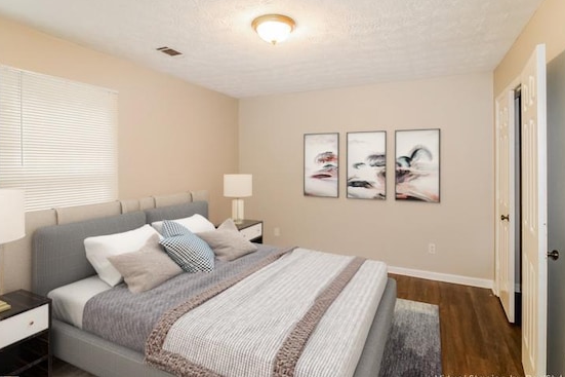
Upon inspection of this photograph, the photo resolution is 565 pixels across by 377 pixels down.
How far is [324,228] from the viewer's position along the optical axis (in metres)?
4.58

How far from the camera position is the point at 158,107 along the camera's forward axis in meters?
3.61

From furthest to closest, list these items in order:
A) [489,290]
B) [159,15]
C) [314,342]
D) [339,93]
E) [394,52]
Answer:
[339,93], [489,290], [394,52], [159,15], [314,342]

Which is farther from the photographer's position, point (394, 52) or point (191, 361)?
point (394, 52)

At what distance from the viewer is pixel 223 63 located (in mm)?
3266

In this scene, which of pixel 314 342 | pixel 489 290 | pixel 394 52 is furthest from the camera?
pixel 489 290

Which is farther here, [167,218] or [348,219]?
[348,219]

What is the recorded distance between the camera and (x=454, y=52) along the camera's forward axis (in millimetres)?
2962

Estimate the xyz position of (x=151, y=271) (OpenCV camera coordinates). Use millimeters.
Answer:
(-960, 604, 2288)

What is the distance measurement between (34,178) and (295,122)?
3212 mm

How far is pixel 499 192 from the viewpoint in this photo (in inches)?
129

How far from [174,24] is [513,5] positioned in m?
2.43

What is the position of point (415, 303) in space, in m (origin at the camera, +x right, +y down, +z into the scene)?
(1.40, 1.20, 3.29)

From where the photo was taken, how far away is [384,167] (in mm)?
4120

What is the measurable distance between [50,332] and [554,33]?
12.3ft

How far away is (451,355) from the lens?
2.41 metres

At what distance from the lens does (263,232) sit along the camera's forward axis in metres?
4.77

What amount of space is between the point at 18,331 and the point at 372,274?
2.41 m

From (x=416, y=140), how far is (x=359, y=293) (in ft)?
8.20

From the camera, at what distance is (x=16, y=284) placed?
2.26 m

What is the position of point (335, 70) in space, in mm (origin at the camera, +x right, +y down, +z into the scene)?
(611, -1355, 3510)

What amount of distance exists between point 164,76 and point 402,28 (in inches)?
105

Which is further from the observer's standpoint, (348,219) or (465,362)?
(348,219)
